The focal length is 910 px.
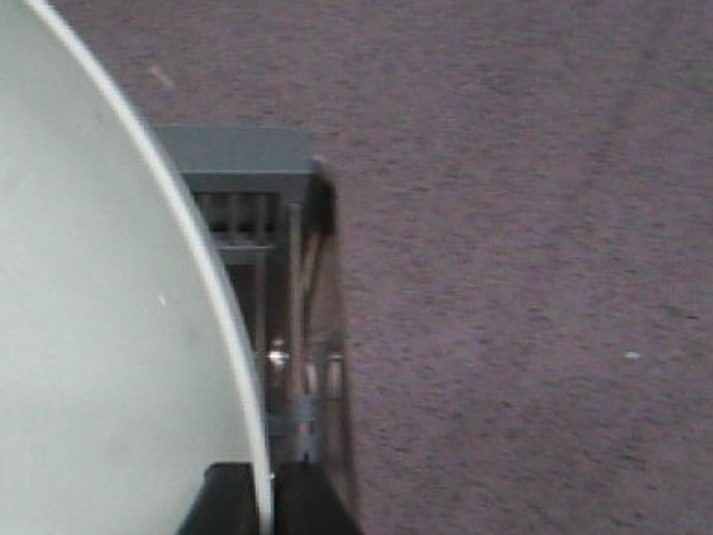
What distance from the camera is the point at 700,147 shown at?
1.692 feet

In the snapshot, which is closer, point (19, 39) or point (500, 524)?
point (19, 39)

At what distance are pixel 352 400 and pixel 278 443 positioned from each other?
45mm

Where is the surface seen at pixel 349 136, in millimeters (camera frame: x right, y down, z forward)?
(-3, -72, 510)

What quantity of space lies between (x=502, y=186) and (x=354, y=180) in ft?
0.251

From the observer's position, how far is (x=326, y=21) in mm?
569

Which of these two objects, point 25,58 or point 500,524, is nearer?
point 25,58

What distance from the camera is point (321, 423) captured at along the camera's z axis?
40.7cm

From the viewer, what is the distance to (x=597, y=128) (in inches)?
20.51

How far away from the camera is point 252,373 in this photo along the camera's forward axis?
12.3cm

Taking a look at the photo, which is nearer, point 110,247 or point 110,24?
point 110,247

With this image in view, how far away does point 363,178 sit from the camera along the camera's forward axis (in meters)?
0.492

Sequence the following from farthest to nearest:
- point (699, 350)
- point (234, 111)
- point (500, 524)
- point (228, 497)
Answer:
point (234, 111) → point (699, 350) → point (500, 524) → point (228, 497)

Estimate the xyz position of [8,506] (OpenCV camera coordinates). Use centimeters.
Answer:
(-5.7, 4.0, 14.8)

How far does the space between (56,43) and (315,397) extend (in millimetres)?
313

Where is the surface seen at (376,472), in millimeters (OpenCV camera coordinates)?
(9, 86, 384)

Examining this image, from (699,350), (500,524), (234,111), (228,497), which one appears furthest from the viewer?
(234,111)

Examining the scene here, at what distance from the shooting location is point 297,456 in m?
0.403

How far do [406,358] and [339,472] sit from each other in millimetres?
64

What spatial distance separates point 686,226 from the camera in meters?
0.481

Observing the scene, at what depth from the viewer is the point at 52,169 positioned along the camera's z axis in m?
0.136

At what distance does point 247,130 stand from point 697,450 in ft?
0.891

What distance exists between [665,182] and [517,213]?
3.19 inches
